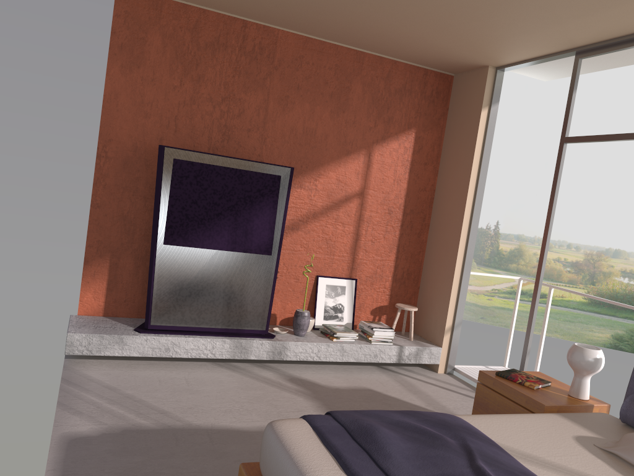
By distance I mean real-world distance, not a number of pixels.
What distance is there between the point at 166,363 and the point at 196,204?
1.40m

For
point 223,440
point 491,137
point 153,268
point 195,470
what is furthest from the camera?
point 491,137

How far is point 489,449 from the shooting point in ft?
8.15

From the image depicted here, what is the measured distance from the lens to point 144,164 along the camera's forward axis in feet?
16.2

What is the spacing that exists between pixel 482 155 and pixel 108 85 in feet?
11.8

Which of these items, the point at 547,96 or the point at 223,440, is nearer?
the point at 223,440

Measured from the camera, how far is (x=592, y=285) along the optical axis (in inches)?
812

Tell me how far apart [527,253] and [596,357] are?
18878 millimetres

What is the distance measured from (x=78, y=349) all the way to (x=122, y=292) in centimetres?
75

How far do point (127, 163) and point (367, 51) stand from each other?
262 centimetres

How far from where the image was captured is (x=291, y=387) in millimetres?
4644

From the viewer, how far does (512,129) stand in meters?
21.3

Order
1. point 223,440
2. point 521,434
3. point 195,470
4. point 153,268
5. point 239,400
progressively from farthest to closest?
point 153,268 → point 239,400 → point 223,440 → point 195,470 → point 521,434

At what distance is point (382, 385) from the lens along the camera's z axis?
5.03 metres

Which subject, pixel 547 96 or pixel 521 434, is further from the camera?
pixel 547 96

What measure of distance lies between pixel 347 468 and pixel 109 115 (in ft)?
12.5

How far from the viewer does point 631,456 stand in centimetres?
259

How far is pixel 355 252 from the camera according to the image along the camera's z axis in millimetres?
5820

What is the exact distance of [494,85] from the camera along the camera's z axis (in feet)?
18.0

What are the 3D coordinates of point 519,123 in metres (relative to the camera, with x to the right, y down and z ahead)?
(7.84, -4.42, 21.23)

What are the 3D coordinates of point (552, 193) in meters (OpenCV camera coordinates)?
(2.02, -0.39, 4.71)

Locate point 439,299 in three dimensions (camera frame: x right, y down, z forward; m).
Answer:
(1.30, 0.65, 5.80)
